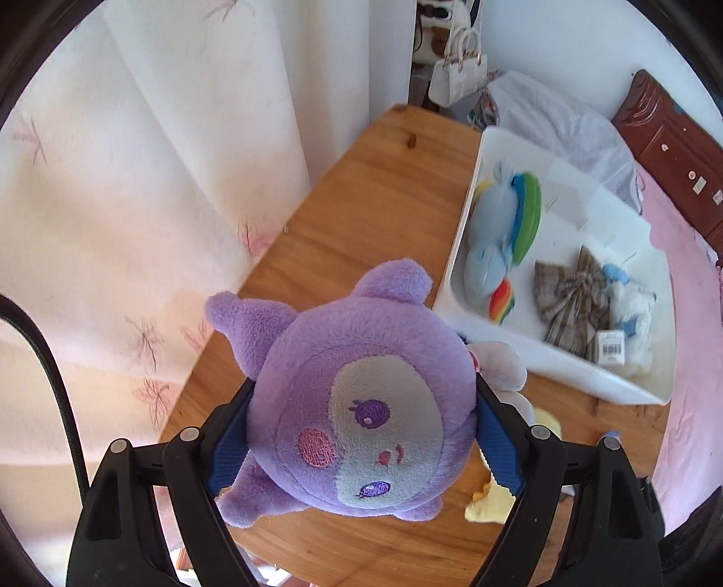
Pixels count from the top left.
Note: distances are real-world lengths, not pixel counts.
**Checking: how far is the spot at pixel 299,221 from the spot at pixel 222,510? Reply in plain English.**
The direct distance between the spot at pixel 299,221 and the spot at pixel 222,510 works out to 0.281 m.

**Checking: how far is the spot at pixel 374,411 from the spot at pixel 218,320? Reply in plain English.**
The direct distance between the spot at pixel 374,411 and the spot at pixel 218,320 works out to 0.070 m.

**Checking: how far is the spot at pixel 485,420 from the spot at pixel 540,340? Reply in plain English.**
The direct distance between the spot at pixel 485,420 and the spot at pixel 540,340 works out to 0.221 m.

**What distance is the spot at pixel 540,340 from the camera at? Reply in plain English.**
From the look of it, the spot at pixel 540,340 is 0.250 m from the camera.

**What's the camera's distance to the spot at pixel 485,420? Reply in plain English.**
Relative to the camera, the spot at pixel 485,420 sits at a depth of 0.084 m.

